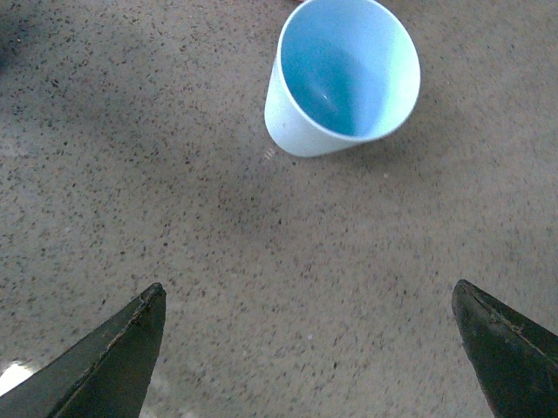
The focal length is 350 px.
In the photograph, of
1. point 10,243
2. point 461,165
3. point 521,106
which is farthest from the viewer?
point 521,106

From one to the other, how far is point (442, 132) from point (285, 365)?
221mm

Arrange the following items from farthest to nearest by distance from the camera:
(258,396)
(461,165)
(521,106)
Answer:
(521,106), (461,165), (258,396)

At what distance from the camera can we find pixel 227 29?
24.6 cm

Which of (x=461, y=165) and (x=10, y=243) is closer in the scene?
(x=10, y=243)

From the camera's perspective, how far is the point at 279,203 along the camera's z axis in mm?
244

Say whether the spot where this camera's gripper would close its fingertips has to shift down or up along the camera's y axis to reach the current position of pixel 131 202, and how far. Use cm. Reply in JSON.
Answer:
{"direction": "up", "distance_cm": 2.9}

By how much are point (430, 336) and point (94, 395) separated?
0.844 feet

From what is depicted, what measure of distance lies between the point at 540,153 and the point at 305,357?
0.279m

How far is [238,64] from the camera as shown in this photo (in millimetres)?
246

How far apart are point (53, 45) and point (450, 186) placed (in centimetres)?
30.2

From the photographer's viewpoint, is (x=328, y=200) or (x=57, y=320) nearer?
(x=57, y=320)

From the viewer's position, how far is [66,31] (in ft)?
0.716

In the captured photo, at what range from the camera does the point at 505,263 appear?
291 millimetres

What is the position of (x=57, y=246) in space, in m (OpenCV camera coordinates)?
(-0.132, 0.020, 0.206)

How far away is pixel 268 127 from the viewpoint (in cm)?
23.6

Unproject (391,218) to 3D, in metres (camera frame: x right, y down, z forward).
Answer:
(0.086, 0.004, 0.266)

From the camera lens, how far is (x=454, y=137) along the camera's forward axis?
290 mm

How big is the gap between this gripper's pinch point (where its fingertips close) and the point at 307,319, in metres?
0.150

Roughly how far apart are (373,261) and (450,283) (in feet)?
0.232

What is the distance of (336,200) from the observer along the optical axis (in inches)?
10.07

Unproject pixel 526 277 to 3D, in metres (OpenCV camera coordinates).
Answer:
(0.212, 0.055, 0.295)

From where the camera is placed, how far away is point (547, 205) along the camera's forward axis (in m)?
0.310

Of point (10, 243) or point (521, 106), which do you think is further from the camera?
point (521, 106)

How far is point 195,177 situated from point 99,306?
0.325 ft

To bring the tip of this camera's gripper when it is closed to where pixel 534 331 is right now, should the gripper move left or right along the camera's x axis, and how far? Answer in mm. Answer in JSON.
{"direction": "right", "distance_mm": 49}

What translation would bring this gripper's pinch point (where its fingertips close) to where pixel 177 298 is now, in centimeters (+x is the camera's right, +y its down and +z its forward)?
(-7.3, 3.2, 12.0)
